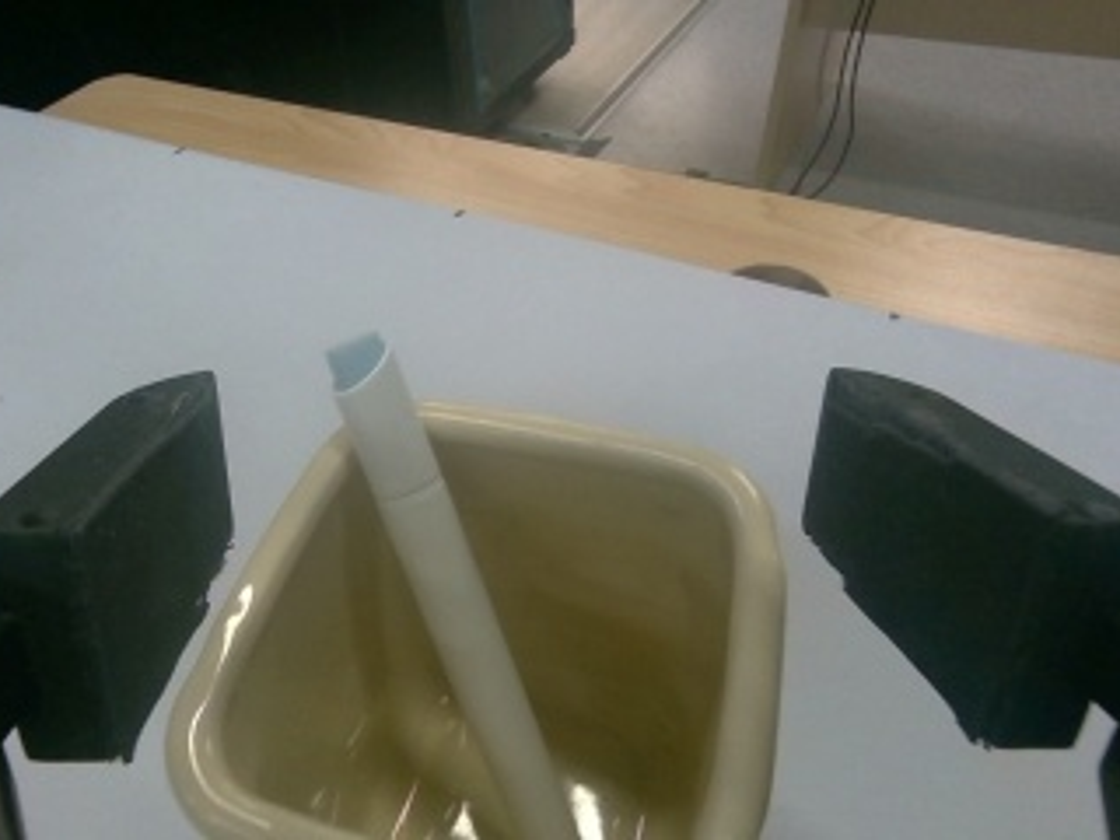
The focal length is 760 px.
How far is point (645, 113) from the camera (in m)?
1.720
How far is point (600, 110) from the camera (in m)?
1.746
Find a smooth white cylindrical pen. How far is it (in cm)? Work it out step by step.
Position in the image: (379, 414)
Edge pixels: (422, 605), (481, 582)
Size in the image = √((481 - 422)² + (605 - 582)²) = 63 px
Real size ≈ 1.1 cm
Depth = focal length × real size / size in the image = 760 × 1.1 / 63 = 13.3 cm
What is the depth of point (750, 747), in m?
0.097
